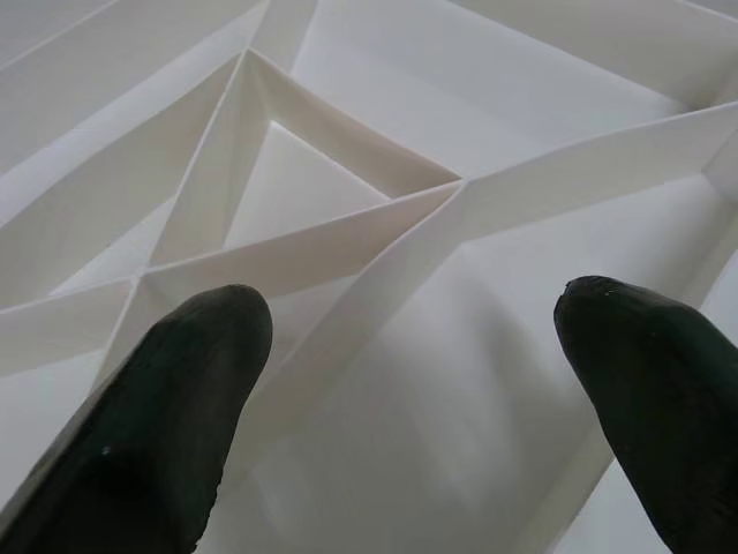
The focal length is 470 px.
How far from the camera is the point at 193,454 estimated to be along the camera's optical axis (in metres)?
0.066

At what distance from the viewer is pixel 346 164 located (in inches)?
7.18

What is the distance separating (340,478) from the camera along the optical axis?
131 millimetres

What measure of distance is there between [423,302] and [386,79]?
0.108m

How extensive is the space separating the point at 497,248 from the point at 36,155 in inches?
7.14

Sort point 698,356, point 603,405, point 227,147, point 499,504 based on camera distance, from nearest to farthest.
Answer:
point 698,356 → point 603,405 → point 499,504 → point 227,147

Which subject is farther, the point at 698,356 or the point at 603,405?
the point at 603,405

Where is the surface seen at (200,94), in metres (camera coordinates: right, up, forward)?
(-0.070, 0.073, 0.189)

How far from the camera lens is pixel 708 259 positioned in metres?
0.151

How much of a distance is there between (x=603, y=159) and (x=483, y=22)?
10.1 cm

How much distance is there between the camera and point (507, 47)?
20.7 centimetres

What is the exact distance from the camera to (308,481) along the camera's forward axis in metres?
0.131

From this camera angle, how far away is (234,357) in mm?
80

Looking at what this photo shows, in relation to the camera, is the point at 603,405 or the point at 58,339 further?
the point at 58,339

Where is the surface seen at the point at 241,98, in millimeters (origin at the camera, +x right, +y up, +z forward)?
(-52, 70, 186)

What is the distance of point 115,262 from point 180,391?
0.407ft

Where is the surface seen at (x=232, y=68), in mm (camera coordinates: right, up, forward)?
(-57, 85, 191)

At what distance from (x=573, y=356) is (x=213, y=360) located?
71mm

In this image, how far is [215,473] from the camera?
0.074 m

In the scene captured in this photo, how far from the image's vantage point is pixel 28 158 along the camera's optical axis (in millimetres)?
183

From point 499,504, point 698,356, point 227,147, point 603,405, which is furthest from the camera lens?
point 227,147
